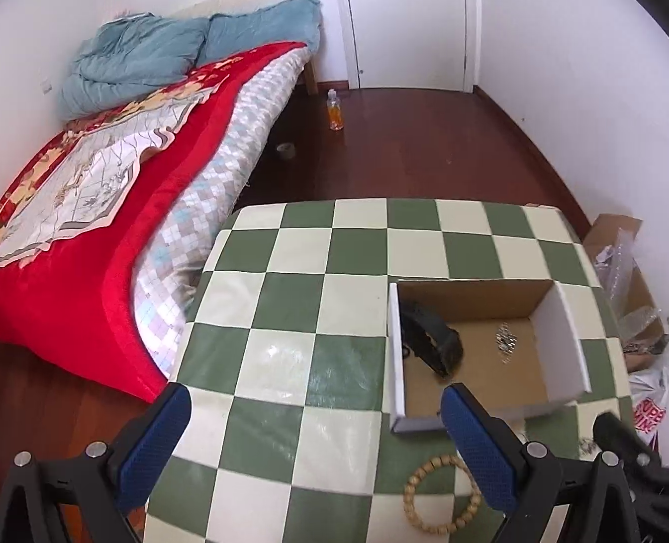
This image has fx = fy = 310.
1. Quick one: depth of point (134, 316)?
Along the camera's viewing axis, point (134, 316) is 347 mm out.
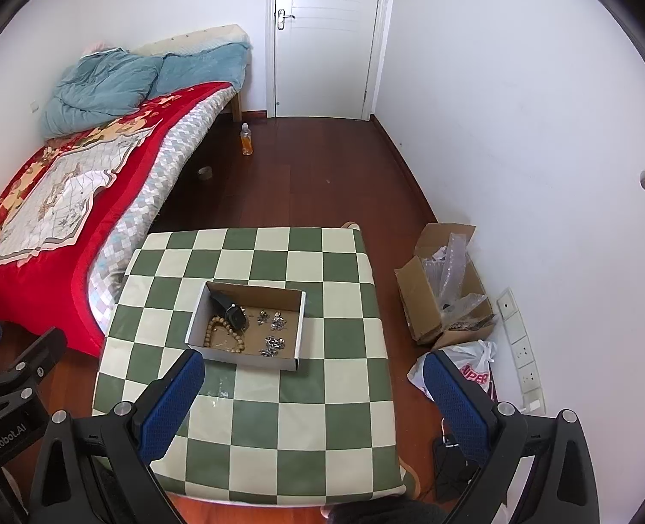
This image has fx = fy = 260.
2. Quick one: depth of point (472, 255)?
Along the camera's viewing axis, point (472, 255) is 963 mm out.
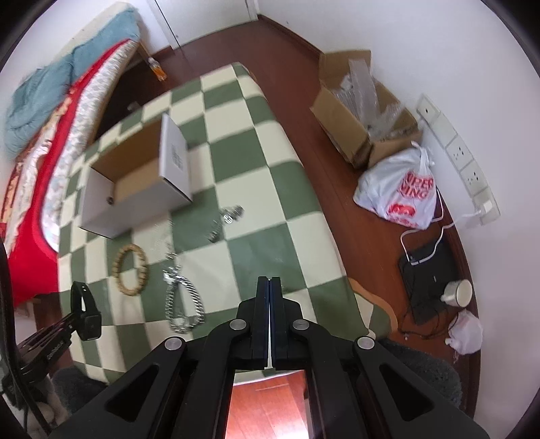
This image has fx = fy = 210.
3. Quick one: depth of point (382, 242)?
Along the camera's viewing axis, point (382, 242) is 628 mm out.
